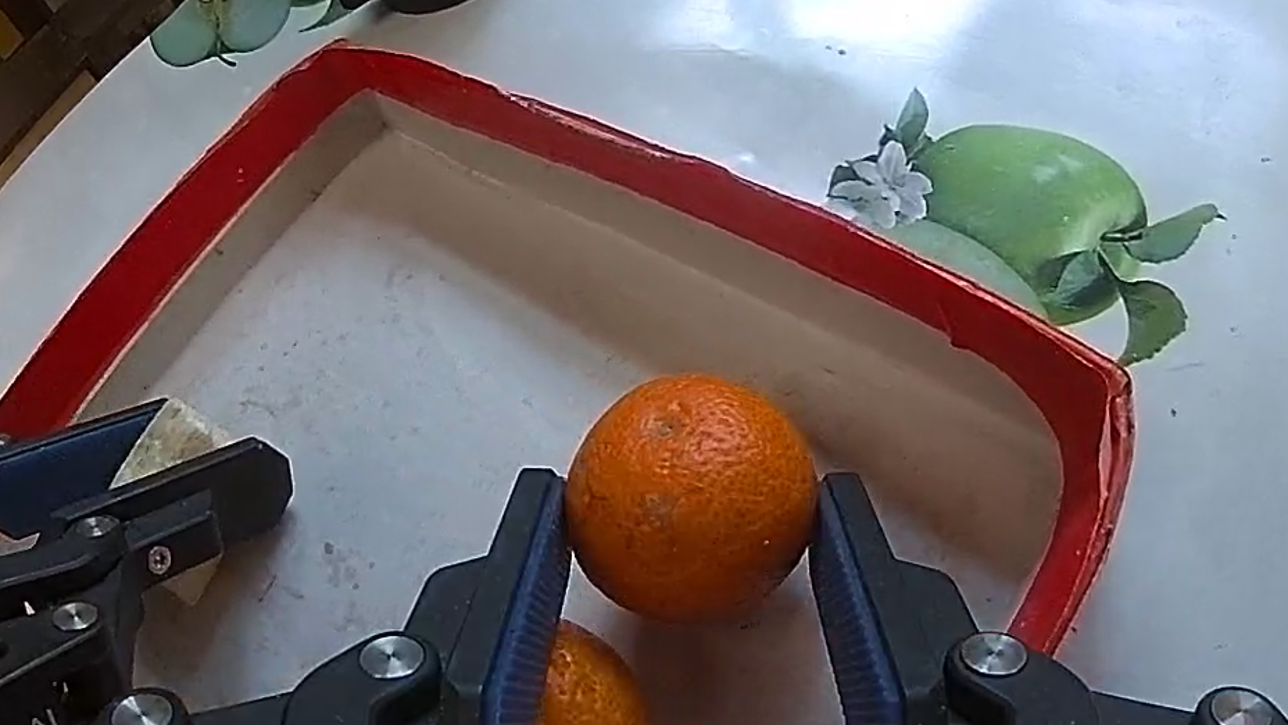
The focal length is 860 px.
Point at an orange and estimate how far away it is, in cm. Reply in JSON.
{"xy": [694, 481], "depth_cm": 10.8}
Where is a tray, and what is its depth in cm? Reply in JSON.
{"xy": [408, 274], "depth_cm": 18.9}
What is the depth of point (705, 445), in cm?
11.1
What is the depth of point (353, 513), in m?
0.156
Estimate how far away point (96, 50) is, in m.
1.173
